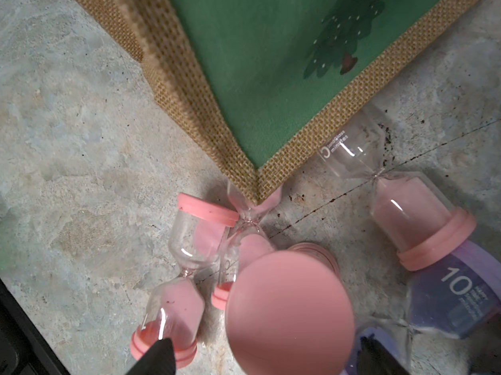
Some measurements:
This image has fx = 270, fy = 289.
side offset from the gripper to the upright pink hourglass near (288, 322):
Right by 0.8 cm.
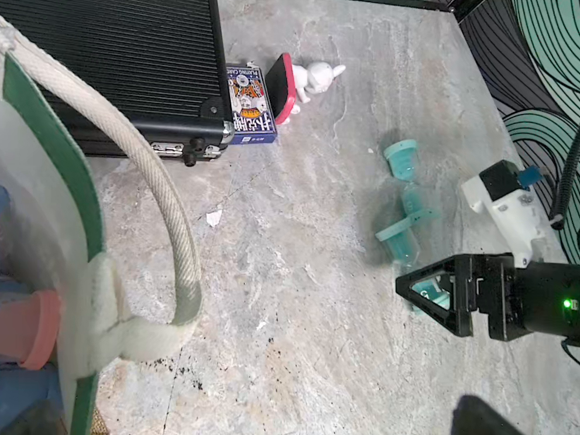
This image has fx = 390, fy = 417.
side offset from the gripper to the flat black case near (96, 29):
Left by 14.9 cm.
